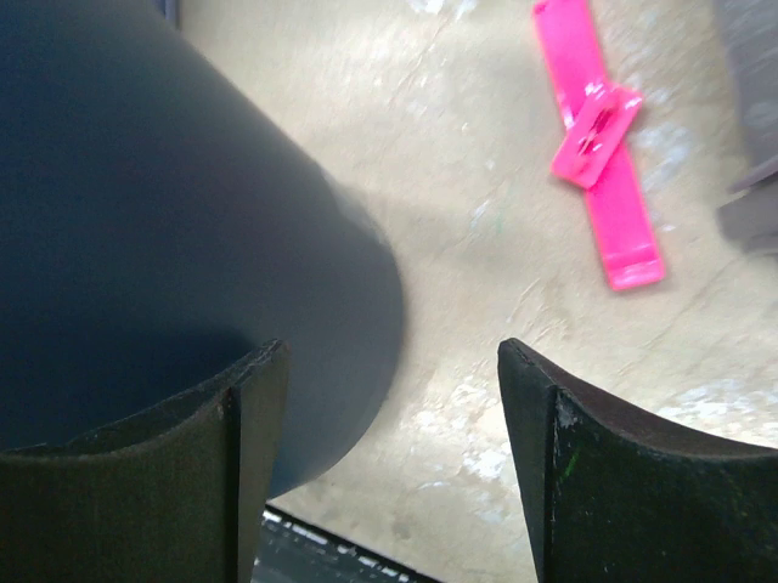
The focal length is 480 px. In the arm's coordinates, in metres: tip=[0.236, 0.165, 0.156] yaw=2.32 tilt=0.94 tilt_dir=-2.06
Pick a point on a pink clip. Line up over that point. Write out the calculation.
Pink clip: at (604, 158)
Spot straight below the gripper: (495, 319)
Offset right in the picture: about 0.059 m
Offset up in the picture: about 0.083 m
Picture right, in the arm's axes = (cos(yaw), sin(yaw)) = (cos(2.32), sin(2.32)) = (-0.681, 0.732)
Picture up, in the arm's axes = (-sin(yaw), cos(yaw)) = (-0.732, -0.681)
Move = offset right * picture right + offset up * picture up = 0.059 * (-0.681, 0.732) + 0.083 * (-0.732, -0.681) = (-0.101, -0.013) m
Target = tip + move = (0.236, 0.165) + (-0.101, -0.013) = (0.135, 0.152) m
Length of the move = sqrt((-0.101)^2 + (-0.013)^2) = 0.102 m
Lined up before the move (within 0.02 m)? 0.102 >= 0.02, so no
